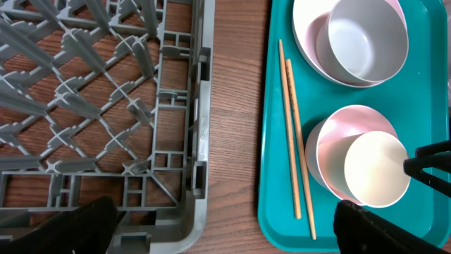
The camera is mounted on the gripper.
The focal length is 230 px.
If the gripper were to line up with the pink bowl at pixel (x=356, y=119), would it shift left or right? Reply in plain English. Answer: right
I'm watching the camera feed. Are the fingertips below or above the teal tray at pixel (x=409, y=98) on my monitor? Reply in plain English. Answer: The fingertips appear below the teal tray at pixel (x=409, y=98) in the frame.
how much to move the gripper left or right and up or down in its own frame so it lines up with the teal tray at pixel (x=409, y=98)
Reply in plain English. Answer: The gripper should go 29.1 centimeters to the right and 4.4 centimeters down.
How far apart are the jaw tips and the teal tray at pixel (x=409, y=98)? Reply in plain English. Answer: 40.2 centimeters, roughly.
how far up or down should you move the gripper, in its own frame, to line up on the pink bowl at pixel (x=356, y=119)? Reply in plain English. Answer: The gripper's vertical error to the pink bowl at pixel (x=356, y=119), expressed in its own frame, is 4.8 centimeters down.
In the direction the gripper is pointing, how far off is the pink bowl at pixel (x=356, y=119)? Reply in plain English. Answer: Around 19.9 centimeters to go.
